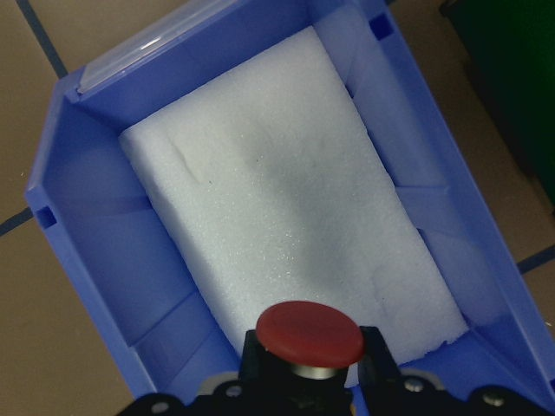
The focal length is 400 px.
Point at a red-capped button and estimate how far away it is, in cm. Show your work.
Location: (310, 334)
Endpoints: (256, 327), (362, 340)
Size in pixels = sqrt((362 - 256)**2 + (340 - 327)**2) = 107 px
Physical size ~ 3.9 cm
Distance = focal length * physical size / size in pixels = 400 * 3.9 / 107 = 14.6 cm
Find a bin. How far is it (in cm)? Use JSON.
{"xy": [124, 264], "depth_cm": 24.3}
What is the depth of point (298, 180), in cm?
30.1
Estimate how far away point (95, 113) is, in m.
0.292
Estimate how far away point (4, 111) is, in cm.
35.2
